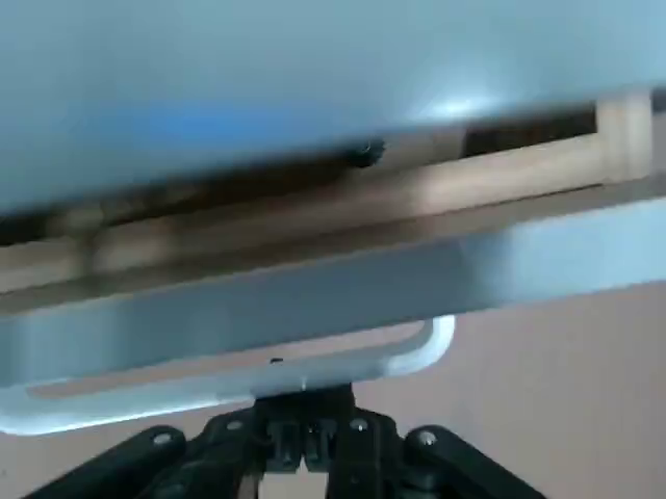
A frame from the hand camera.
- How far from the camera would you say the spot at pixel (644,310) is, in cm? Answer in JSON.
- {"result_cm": 39}
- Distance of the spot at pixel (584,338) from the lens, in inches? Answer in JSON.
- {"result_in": 15}
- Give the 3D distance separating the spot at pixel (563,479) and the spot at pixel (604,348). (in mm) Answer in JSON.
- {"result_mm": 146}
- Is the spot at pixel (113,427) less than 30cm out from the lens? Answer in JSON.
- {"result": false}
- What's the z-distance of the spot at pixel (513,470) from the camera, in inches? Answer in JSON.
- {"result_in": 16}
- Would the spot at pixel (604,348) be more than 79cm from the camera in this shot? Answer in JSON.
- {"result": false}
